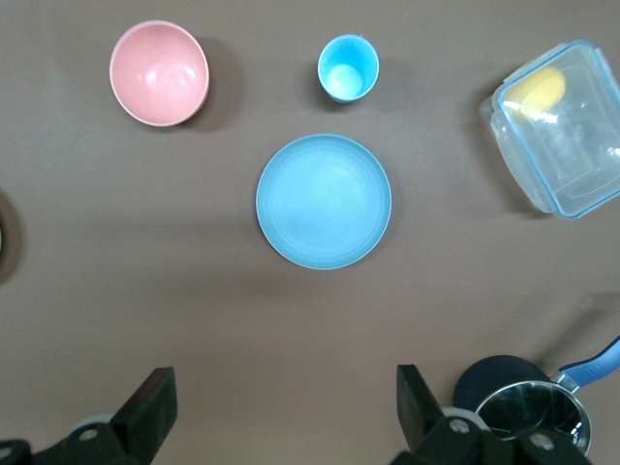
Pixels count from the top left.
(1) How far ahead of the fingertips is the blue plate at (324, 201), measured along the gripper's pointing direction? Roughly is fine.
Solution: 17 inches.
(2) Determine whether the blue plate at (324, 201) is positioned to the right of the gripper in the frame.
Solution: yes
